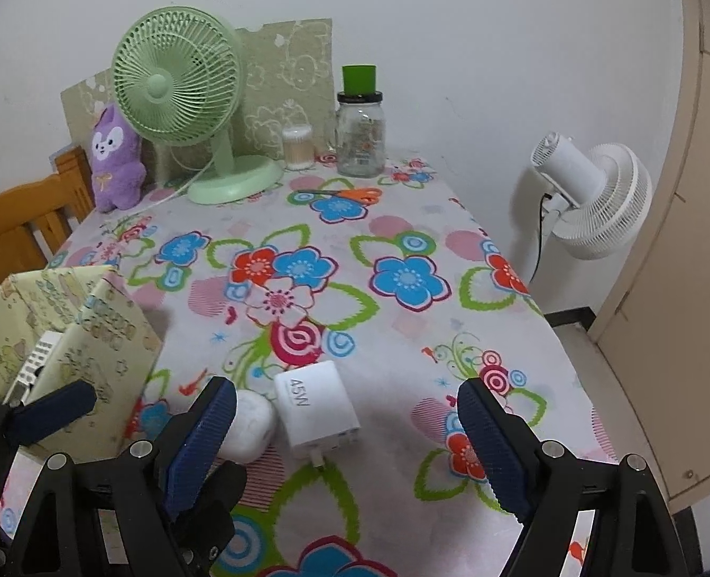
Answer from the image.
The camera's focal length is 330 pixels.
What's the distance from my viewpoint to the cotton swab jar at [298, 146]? The cotton swab jar at [298, 146] sits 529 mm from the camera.
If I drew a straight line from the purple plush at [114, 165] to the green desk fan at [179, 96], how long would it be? The straight-line distance between the purple plush at [114, 165] and the green desk fan at [179, 96] is 254 mm.
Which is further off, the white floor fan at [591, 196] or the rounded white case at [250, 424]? In terms of distance to the camera, between the white floor fan at [591, 196] and the rounded white case at [250, 424] the larger belongs to the white floor fan.
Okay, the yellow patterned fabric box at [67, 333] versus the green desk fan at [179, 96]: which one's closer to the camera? Between the yellow patterned fabric box at [67, 333] and the green desk fan at [179, 96], the one that comes first in depth is the yellow patterned fabric box.
